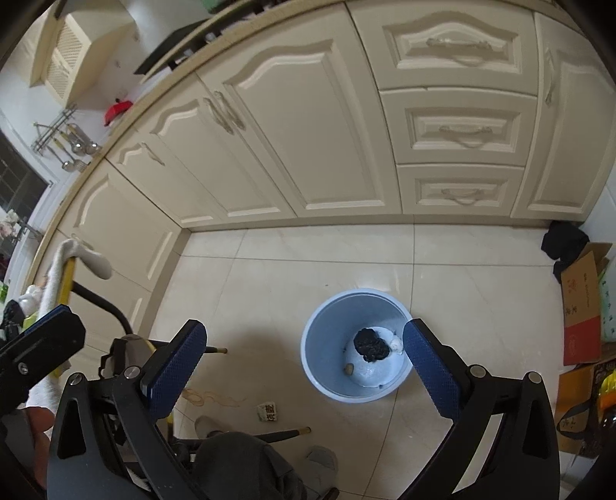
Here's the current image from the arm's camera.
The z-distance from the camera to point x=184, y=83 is 50 cm.
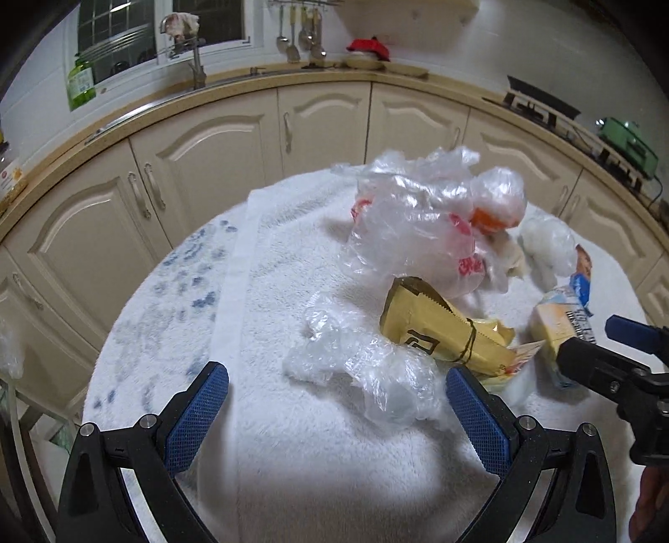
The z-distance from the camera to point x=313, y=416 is 14 cm.
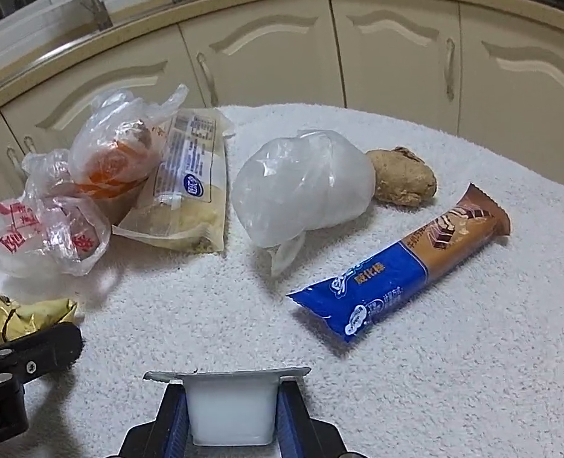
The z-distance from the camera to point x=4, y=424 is 8 cm.
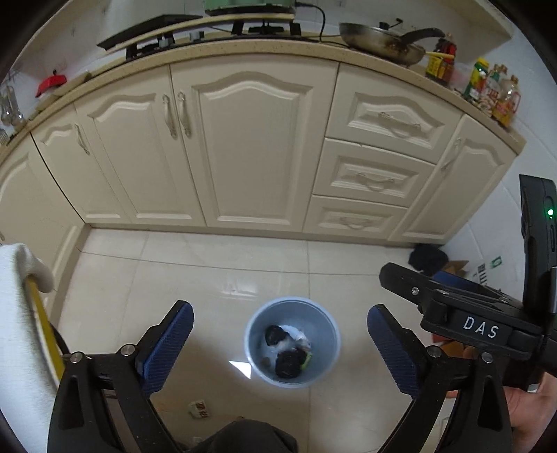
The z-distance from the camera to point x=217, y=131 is 48 cm.
